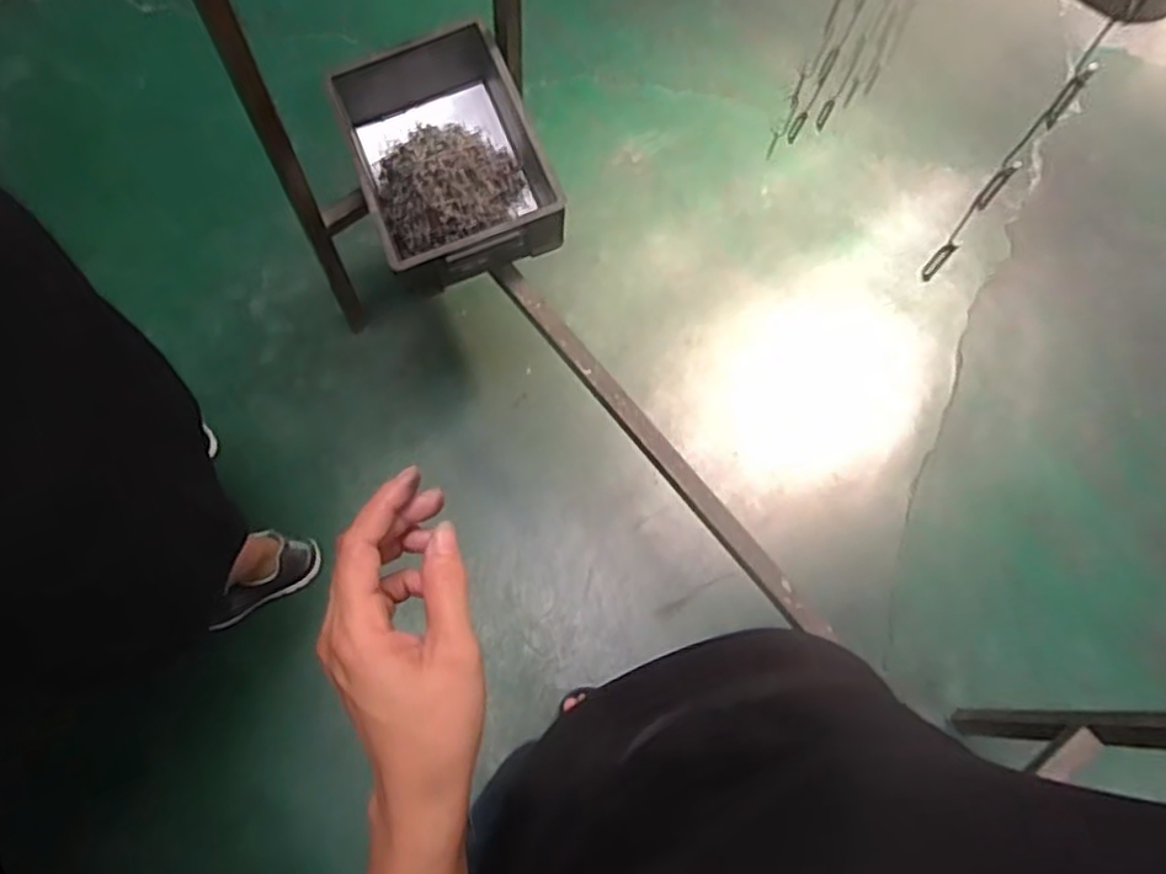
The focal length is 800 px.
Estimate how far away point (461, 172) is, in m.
1.081
